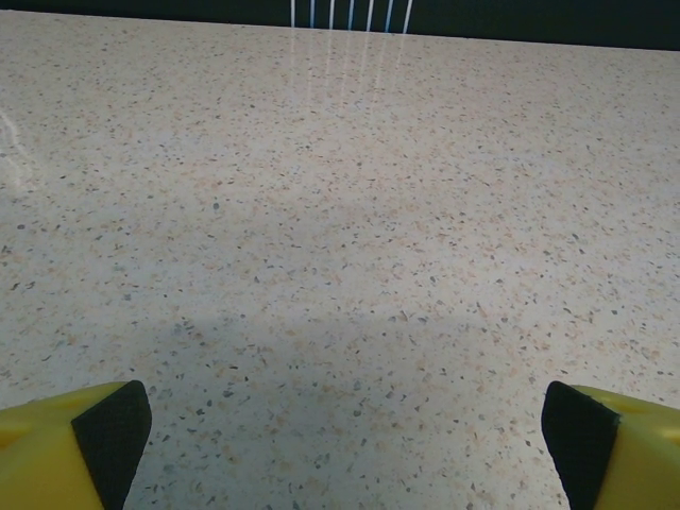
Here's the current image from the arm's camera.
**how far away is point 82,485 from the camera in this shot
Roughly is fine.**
7 cm

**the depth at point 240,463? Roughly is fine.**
15 cm

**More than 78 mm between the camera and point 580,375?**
yes

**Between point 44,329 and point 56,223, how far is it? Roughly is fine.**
7 cm

